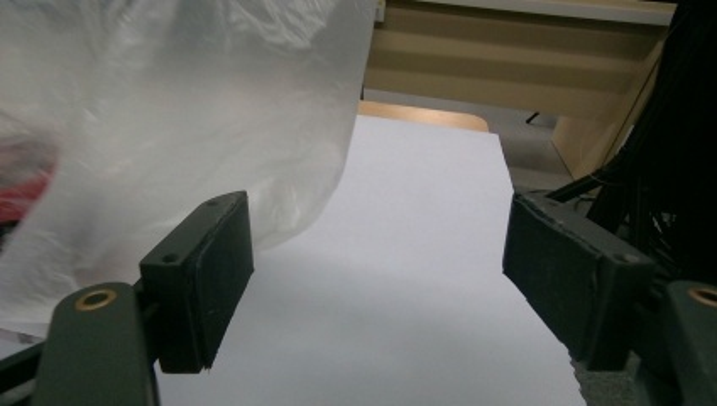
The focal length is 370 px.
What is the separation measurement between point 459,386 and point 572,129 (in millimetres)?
2002

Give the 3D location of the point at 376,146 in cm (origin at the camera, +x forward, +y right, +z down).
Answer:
(34.5, 1.7, -5.3)

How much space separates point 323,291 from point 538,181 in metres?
1.724

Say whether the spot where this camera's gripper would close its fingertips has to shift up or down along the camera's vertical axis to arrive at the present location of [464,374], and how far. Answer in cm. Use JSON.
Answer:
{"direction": "down", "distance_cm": 7.3}

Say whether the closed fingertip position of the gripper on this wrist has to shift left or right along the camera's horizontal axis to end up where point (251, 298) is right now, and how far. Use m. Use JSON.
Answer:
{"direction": "left", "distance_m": 0.067}

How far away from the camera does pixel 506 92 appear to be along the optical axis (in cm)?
149.8

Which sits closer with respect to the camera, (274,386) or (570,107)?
(274,386)

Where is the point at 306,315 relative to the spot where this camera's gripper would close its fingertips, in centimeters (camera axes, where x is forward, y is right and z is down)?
(8.0, -3.5, 5.2)

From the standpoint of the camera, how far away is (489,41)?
1398 mm

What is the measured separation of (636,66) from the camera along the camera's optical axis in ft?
4.599

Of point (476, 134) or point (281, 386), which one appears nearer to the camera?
point (281, 386)

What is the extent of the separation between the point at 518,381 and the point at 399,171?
7.19 inches

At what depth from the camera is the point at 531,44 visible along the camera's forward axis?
139.2 cm

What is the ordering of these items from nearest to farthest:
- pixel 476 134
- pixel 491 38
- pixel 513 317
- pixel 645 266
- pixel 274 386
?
pixel 645 266 < pixel 274 386 < pixel 513 317 < pixel 476 134 < pixel 491 38

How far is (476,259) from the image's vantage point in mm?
229

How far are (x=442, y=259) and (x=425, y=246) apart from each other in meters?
0.015

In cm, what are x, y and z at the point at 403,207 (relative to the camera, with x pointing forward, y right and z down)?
(27.0, 3.3, 0.3)

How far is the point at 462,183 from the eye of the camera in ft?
0.984

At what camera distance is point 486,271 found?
0.727 ft

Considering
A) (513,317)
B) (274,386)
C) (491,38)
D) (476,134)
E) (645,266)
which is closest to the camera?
(645,266)

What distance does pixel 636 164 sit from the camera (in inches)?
44.33

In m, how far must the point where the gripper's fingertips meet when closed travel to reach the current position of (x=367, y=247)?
0.123

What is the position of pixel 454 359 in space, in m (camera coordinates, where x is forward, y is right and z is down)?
(0.175, 0.046, 0.075)

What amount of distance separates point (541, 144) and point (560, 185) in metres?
0.410

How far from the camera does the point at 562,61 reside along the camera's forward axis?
1417mm

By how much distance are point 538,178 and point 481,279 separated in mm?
1691

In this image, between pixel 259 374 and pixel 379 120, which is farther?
pixel 379 120
